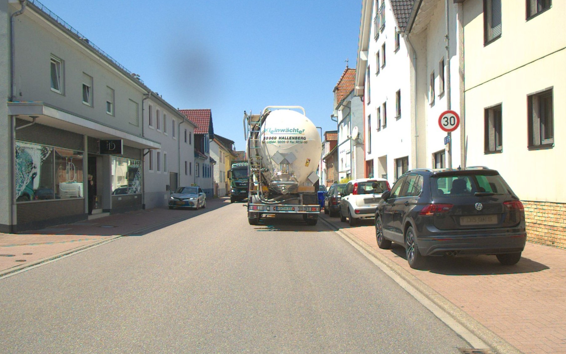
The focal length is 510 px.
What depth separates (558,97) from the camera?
10039 millimetres

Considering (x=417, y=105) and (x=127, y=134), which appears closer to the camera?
(x=417, y=105)

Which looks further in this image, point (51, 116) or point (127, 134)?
point (127, 134)

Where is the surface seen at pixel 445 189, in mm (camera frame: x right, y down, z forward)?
(2575, 194, 8026)

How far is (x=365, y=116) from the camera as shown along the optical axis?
1269 inches

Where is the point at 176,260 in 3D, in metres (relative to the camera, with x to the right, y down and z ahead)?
(-2.09, 1.56, 9.95)

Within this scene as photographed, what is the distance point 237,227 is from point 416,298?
36.9ft

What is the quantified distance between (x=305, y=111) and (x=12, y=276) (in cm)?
1010

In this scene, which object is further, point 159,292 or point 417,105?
point 417,105

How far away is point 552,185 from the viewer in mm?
10271

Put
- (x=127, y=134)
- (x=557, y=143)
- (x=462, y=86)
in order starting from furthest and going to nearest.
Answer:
(x=127, y=134) > (x=462, y=86) > (x=557, y=143)

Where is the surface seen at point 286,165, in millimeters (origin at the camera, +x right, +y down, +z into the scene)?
(106, -336, 15745)

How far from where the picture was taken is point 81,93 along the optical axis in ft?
67.7

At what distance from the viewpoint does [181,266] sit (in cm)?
926

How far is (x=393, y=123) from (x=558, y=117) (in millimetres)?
13828

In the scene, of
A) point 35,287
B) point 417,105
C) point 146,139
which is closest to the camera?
point 35,287

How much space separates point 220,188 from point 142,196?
139 ft

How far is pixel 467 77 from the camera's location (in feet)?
46.8

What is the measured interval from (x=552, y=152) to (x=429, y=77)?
996 centimetres

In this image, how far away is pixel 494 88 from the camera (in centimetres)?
1267

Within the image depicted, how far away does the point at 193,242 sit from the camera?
43.1ft

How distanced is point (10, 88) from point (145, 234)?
5714 millimetres

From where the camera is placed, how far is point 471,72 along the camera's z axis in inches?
548
